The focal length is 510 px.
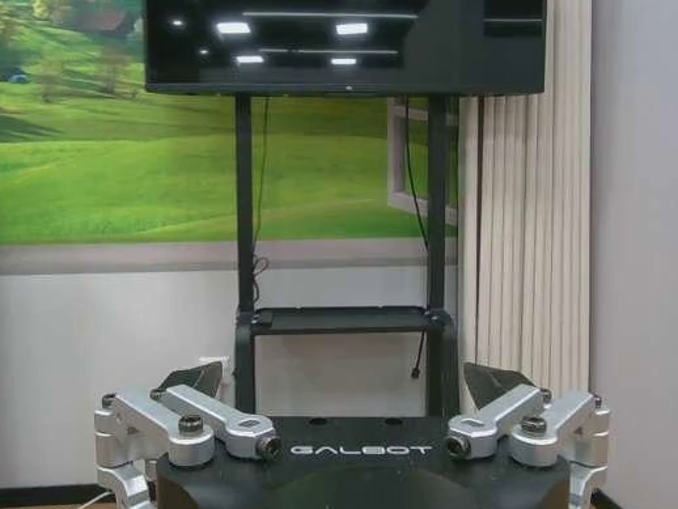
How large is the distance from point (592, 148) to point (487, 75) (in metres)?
0.44

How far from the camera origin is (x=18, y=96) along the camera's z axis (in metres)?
1.37

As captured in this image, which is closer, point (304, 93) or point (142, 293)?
point (304, 93)

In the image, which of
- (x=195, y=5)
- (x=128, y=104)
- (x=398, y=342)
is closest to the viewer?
(x=195, y=5)

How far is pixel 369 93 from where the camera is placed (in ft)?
4.12

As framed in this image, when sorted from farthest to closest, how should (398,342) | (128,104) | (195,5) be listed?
(398,342) → (128,104) → (195,5)

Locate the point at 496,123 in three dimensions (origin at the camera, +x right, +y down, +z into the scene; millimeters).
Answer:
(430, -358, 1415)

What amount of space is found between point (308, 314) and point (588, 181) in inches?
34.11

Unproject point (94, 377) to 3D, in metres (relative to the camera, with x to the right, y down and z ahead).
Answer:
(-0.717, 0.362, 1.469)

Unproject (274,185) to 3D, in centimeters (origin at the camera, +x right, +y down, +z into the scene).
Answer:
(-19.0, -20.1, 148.6)

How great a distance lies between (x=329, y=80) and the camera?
1.23 meters

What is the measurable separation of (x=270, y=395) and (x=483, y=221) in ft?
2.65

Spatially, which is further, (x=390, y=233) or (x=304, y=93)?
(x=390, y=233)

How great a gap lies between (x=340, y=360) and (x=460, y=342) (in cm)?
35.8

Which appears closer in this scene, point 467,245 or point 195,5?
point 195,5

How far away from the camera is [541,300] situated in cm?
146.8

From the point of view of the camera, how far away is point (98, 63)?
1.39 metres

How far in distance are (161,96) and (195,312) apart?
2.051 ft

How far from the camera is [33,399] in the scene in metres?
1.45

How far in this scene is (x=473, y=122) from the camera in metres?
1.42

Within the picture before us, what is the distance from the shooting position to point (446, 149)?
140.5 cm

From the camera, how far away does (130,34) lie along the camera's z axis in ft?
4.57

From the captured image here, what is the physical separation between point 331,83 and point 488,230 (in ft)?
1.93
